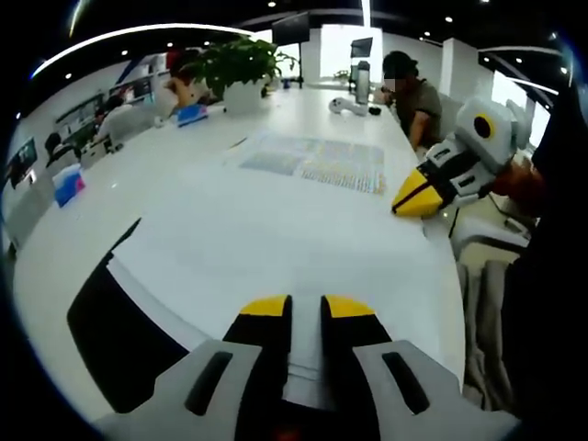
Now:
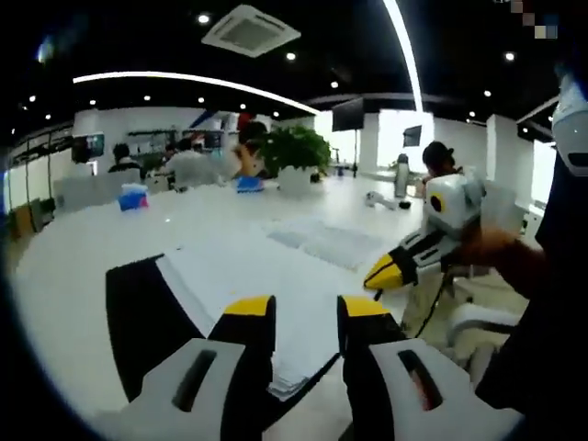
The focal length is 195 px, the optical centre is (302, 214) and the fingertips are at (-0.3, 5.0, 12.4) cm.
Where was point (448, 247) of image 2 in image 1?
[484, 177]
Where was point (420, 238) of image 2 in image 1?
[450, 155]
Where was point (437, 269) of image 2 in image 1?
[474, 200]
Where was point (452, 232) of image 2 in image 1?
[492, 164]
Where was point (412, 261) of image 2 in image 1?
[449, 184]
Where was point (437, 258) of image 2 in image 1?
[477, 189]
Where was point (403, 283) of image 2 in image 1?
[438, 209]
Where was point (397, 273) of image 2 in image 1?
[436, 200]
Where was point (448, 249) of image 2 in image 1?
[485, 180]
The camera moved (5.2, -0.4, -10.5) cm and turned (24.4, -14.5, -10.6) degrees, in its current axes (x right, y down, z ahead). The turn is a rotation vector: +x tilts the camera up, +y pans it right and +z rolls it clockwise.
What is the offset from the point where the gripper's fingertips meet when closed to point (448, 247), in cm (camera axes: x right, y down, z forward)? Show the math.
Same point in image 1: (484, 177)
Lens distortion: too large to triangulate
Estimated depth ~ 18.4 cm
Right of the camera ~ 17.6 cm
Down from the camera ~ 4.0 cm
Offset = (right, down, depth) - fingertips = (17.6, 4.0, 18.4) - (-0.3, 5.0, 12.4) = (17.9, -1.0, 6.0) cm
Between the fingers? no
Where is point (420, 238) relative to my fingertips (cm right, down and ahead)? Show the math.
Same point in image 1: (450, 155)
Lens distortion: too large to triangulate
Estimated depth ~ 23.0 cm
Right of the camera ~ 16.1 cm
Down from the camera ~ 3.2 cm
Offset = (right, down, depth) - fingertips = (16.1, 3.2, 23.0) - (-0.3, 5.0, 12.4) = (16.4, -1.8, 10.6) cm
Between the fingers? no
